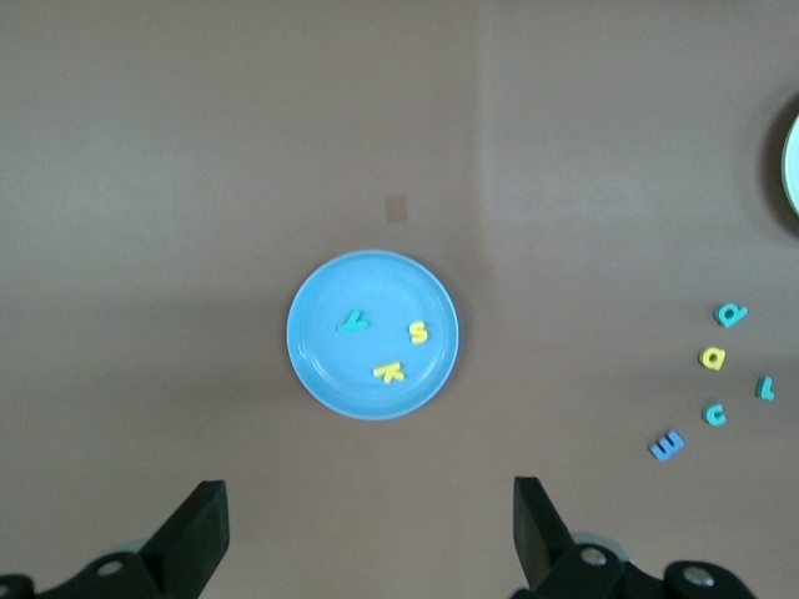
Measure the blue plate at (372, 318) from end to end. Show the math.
Real span ~ 19.8 cm
Edges: (287, 334), (458, 334)
Apparent span = 458 - 287 = 171 px
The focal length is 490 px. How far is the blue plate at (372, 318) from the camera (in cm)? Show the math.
Distance = focal length * real span / apparent span = 490 * 19.8 / 171 = 56.7 cm
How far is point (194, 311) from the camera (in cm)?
57.6
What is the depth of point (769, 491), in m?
0.607
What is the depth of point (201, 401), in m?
0.592
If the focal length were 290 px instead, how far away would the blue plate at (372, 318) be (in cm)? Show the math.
Distance = focal length * real span / apparent span = 290 * 19.8 / 171 = 33.6 cm
